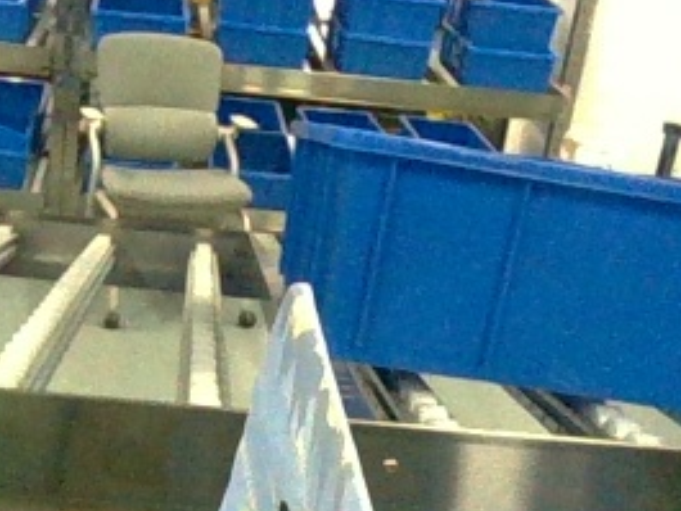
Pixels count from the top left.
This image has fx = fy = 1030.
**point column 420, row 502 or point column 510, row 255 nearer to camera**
point column 420, row 502

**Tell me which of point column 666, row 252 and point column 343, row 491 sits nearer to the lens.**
point column 343, row 491

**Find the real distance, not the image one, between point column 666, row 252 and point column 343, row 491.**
74.0 cm

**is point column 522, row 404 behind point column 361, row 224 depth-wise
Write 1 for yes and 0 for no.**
1

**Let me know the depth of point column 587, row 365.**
80.9 cm

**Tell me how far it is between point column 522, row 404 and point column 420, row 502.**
28.7 cm

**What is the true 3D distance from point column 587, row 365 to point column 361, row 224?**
20.9 cm

